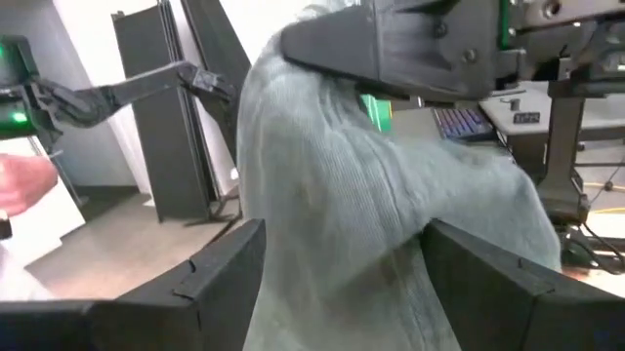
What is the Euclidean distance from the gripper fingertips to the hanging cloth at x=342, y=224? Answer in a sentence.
From the end effector fingertips to the hanging cloth at x=342, y=224 it is 0.4 cm.
